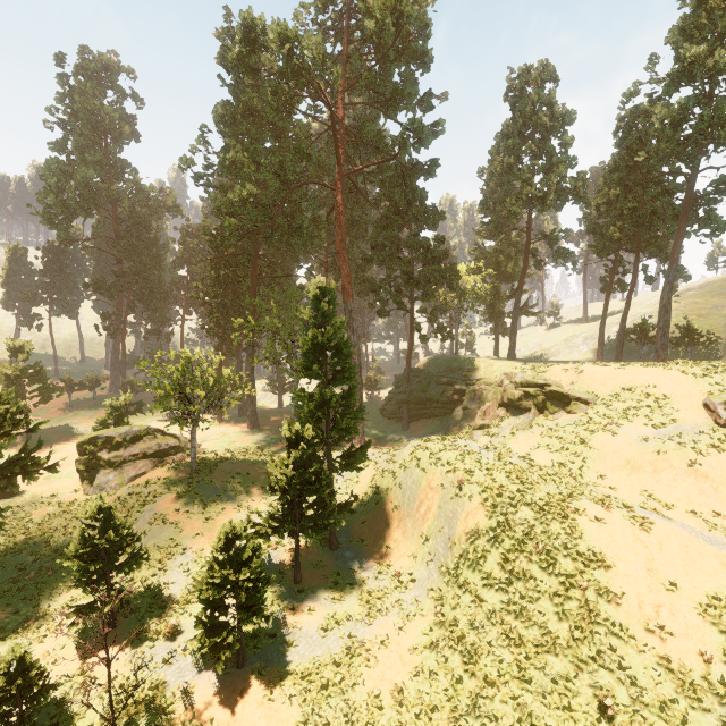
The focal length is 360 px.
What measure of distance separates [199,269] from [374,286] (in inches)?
1294

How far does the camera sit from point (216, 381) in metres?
29.3

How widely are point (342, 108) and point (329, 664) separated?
4111 centimetres

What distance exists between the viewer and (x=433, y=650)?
48.9 ft

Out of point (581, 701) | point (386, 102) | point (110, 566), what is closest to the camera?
point (581, 701)

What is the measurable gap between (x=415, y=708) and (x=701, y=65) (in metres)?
41.3

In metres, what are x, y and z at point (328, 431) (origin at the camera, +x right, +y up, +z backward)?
(-2.02, -4.01, -21.22)

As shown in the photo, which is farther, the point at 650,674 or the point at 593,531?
the point at 593,531

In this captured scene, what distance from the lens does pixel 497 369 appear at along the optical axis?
38.2 meters

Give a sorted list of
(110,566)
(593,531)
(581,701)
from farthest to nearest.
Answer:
(110,566), (593,531), (581,701)

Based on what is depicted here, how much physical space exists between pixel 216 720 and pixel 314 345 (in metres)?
15.9

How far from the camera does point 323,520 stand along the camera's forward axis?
1845 cm

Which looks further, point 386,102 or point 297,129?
point 297,129

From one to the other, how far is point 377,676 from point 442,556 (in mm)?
6299

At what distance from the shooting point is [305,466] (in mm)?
20125

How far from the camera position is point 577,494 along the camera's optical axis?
58.9ft

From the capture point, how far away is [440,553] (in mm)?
19234

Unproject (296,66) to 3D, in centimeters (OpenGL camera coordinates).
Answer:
(-592, 2646, -3238)

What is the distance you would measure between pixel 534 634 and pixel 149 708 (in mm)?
14366

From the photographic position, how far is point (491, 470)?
20.1 metres

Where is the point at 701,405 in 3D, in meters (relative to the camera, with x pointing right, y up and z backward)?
(21.25, -2.67, -22.78)

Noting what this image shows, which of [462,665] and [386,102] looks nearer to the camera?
[462,665]

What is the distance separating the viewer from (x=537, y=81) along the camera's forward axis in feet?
118
